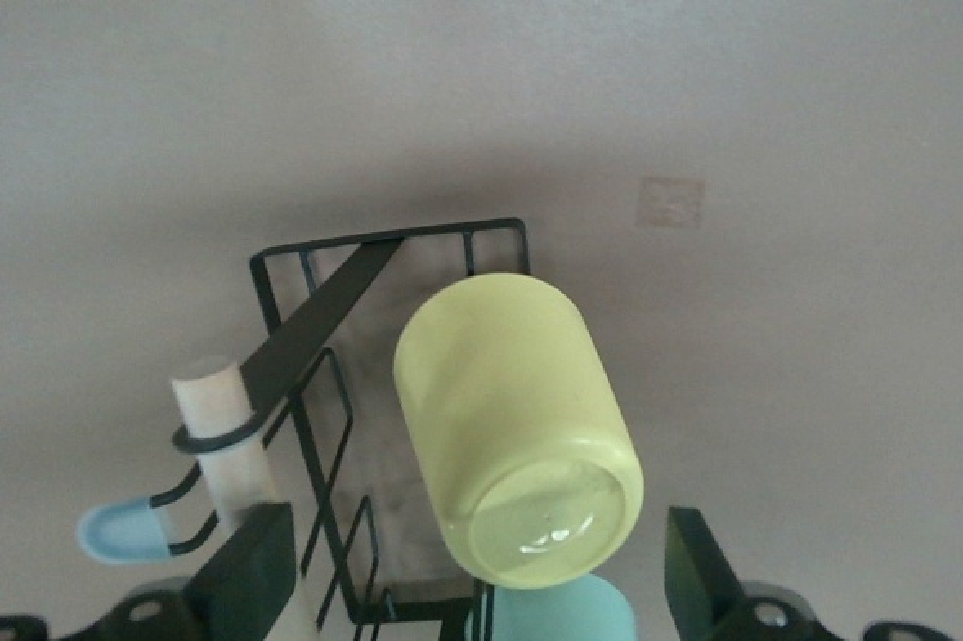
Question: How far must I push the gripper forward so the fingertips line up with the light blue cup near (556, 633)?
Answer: 6.7 cm.

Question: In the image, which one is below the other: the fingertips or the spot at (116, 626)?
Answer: The spot at (116, 626).

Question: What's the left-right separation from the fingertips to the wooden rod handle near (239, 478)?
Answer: Left: 5.3 cm.

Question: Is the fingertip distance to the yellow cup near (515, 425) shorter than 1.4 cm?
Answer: No.

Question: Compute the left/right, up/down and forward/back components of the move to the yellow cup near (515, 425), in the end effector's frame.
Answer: Right: 0.8 cm, up: 2.1 cm and forward: 1.3 cm.

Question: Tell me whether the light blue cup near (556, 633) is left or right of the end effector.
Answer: Right.

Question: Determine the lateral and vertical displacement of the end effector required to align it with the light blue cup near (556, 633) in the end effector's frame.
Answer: Right: 2.3 cm and down: 8.0 cm.

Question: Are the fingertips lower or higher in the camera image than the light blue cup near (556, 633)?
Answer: Higher.

